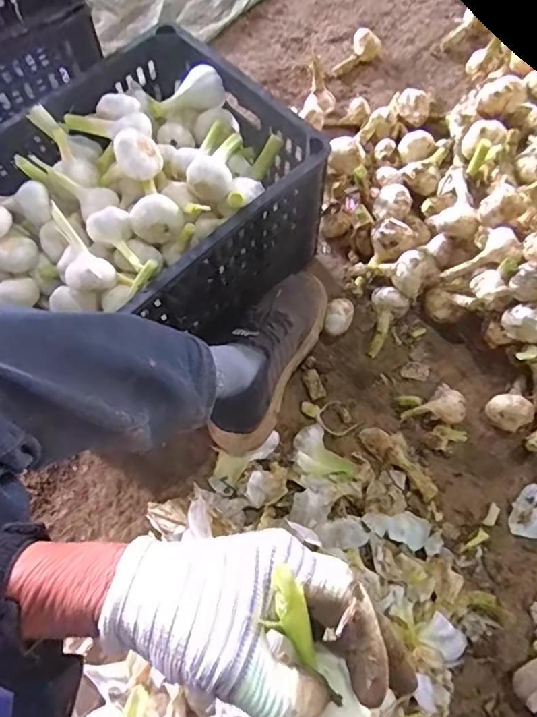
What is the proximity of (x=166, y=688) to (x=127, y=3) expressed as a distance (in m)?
1.114

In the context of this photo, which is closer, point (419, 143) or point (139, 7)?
point (419, 143)

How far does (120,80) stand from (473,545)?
734mm

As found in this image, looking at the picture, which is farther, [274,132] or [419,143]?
[419,143]

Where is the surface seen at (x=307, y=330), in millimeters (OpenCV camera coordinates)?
(52, -38, 665)

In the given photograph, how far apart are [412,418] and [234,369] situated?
258mm

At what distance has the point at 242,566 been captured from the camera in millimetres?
238

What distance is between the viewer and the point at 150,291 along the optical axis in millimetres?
490

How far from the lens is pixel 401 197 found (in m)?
0.715

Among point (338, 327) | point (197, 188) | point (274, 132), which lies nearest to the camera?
point (197, 188)

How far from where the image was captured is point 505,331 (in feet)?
2.131

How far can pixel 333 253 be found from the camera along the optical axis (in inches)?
30.50

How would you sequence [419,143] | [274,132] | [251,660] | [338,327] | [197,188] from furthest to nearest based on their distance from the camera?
[419,143]
[338,327]
[274,132]
[197,188]
[251,660]

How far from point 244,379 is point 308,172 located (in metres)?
0.247

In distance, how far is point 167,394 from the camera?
0.476 m

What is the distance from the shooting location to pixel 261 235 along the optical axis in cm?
60.6

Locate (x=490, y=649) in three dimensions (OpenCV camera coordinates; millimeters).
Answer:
(263, 345, 586)

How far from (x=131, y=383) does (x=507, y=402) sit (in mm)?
474

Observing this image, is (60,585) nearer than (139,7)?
Yes

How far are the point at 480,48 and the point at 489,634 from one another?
89.7cm

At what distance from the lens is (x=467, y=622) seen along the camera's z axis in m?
0.584

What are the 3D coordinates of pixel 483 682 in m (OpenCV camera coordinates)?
(0.252, 0.379, 0.578)

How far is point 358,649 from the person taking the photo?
236mm
